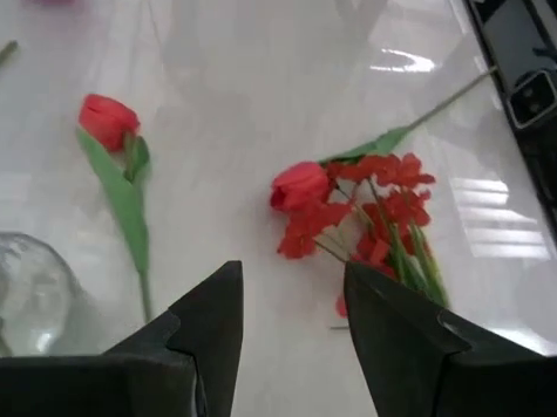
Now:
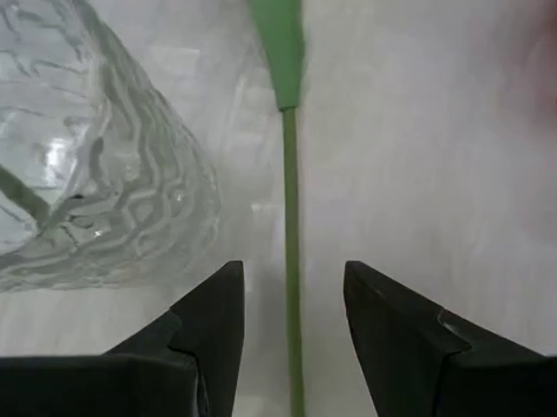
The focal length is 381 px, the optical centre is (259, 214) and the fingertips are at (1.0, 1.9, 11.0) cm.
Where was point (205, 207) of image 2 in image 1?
[89, 320]
